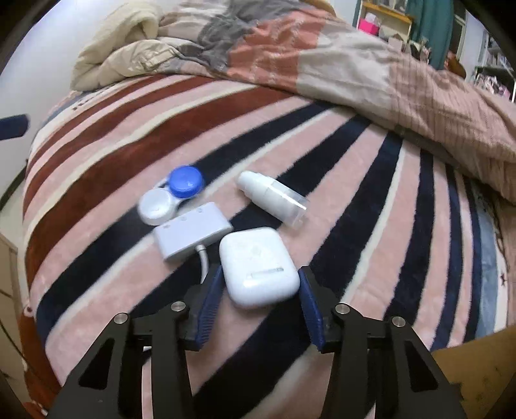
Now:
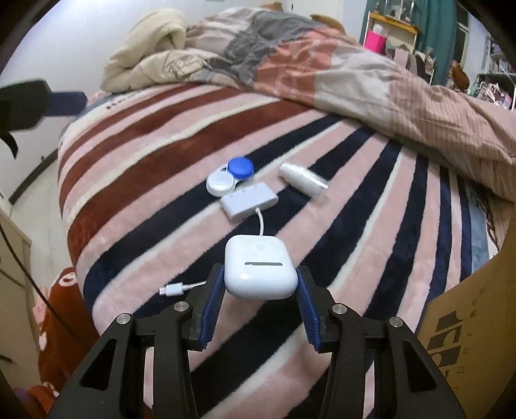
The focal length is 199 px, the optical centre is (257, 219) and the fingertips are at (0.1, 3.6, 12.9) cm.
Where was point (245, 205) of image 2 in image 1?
[183, 241]
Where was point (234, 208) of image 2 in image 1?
[168, 245]
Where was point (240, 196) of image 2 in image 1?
[177, 226]
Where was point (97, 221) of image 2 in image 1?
[39, 255]
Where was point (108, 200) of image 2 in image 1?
[48, 229]
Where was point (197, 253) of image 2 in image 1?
[128, 306]
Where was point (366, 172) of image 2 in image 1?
[362, 178]
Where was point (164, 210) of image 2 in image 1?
[95, 246]
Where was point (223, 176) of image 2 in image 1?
[159, 196]
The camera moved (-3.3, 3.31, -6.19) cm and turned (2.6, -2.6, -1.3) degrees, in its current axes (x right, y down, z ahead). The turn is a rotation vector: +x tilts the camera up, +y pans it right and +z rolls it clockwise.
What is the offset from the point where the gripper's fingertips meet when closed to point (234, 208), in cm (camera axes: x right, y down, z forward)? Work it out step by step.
Same point in image 1: (168, 245)
Lens distortion: too large to triangulate
Depth by eye ≈ 18.5 cm
Right of the camera = (x − centre x) × depth ÷ focal length = (234 − 257) × 18.5 ÷ 199 = -2.1 cm
Down from the camera = (y − centre y) × depth ÷ focal length = (208 − 219) × 18.5 ÷ 199 = -1.0 cm
Offset = (right, down, depth) − fingertips = (-2.1, -1.0, 18.5) − (0.1, 3.6, 12.9) = (-2.2, -4.6, 5.6) cm
Would the fingertips close on that exact spot? no
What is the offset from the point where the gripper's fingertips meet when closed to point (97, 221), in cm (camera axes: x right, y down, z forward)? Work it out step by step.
Same point in image 1: (39, 255)
Lens distortion: too large to triangulate
Depth by eye ≈ 17.3 cm
Right of the camera ≈ -18.3 cm
Down from the camera ≈ 0.2 cm
Offset = (right, down, depth) − fingertips = (-18.3, 0.2, 17.3) − (0.1, 3.6, 12.9) = (-18.4, -3.4, 4.4) cm
Would the fingertips close on that exact spot? no
